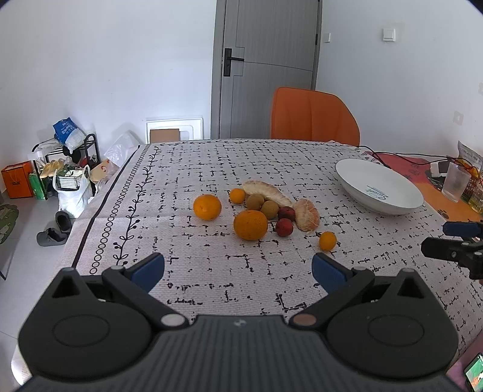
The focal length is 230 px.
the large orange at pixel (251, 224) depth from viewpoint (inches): 10.6
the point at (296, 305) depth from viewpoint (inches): 8.1
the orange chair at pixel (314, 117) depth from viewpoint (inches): 36.5
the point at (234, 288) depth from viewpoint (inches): 8.7
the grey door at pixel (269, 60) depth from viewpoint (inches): 60.3
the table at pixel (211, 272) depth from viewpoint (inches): 9.3
